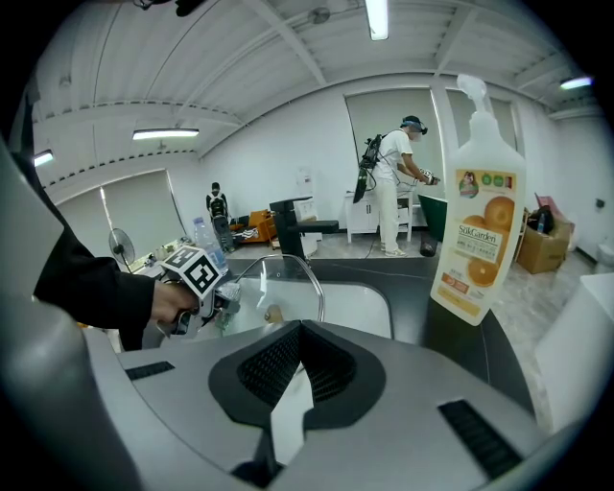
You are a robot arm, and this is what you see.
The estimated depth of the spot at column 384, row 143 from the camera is 1.3m.
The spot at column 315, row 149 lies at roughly 2.3m from the camera.
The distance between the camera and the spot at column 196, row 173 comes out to 3.2m.
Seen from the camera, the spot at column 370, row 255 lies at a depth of 1.8m.
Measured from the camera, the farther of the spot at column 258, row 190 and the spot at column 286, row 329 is the spot at column 258, row 190.
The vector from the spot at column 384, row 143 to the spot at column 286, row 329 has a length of 1.9m.
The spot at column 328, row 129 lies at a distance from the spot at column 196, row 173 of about 3.6m.
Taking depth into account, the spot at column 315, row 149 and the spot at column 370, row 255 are 2.1m apart.
